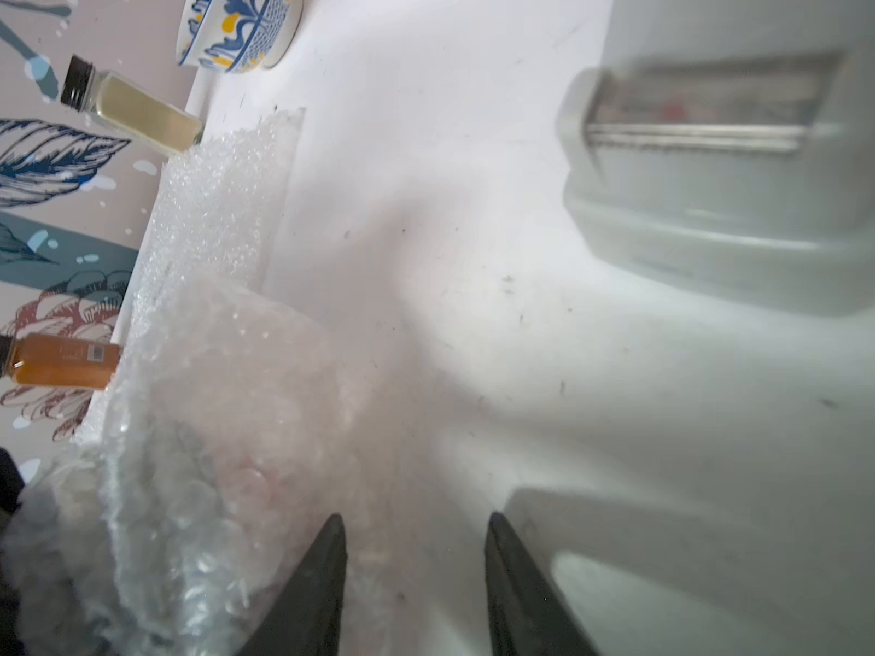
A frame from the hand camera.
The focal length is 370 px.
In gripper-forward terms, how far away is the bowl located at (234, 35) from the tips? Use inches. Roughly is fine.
9
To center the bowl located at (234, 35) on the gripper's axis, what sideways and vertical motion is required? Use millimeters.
118 left and 137 up
